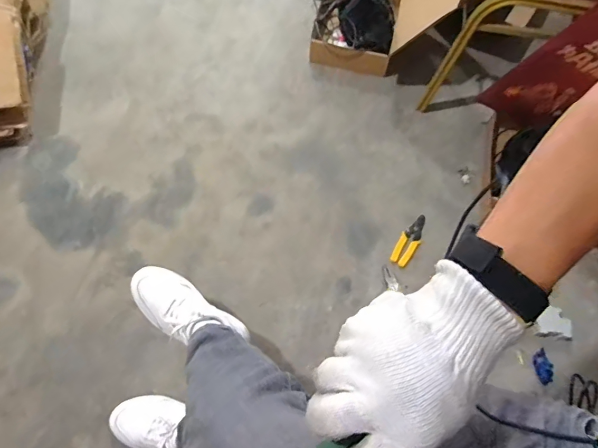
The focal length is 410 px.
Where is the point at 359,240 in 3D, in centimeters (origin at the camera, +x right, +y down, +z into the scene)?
(16.1, 4.4, 108.3)

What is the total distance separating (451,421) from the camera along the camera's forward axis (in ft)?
0.80

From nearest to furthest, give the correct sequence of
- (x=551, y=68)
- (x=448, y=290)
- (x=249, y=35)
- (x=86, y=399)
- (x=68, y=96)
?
(x=448, y=290) < (x=86, y=399) < (x=551, y=68) < (x=68, y=96) < (x=249, y=35)

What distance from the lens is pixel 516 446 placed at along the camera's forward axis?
1.314ft

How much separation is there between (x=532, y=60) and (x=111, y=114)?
1.19 metres

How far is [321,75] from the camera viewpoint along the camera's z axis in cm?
135.5

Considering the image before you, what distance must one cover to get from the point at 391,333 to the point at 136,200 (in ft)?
3.24

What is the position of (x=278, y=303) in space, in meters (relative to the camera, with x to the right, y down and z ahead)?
(-0.049, 0.194, 0.984)

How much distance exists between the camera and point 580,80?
1.03m

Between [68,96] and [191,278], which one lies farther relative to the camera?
[68,96]

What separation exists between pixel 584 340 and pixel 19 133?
5.232 feet

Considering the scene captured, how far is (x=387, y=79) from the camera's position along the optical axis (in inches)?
52.79

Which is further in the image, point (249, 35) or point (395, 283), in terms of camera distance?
point (249, 35)

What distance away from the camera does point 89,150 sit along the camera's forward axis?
1.23 meters

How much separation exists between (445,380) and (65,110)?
1.34 metres

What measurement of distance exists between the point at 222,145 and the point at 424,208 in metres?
0.61

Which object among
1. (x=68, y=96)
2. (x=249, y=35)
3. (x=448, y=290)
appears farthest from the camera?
(x=249, y=35)

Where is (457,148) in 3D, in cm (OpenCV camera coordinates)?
(48.1, -23.0, 124.4)

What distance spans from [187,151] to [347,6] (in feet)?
2.57

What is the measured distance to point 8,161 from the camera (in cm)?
115.1

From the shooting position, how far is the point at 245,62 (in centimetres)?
137.3

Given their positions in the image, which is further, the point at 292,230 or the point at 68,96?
the point at 68,96

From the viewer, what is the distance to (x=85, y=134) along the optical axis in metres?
1.23
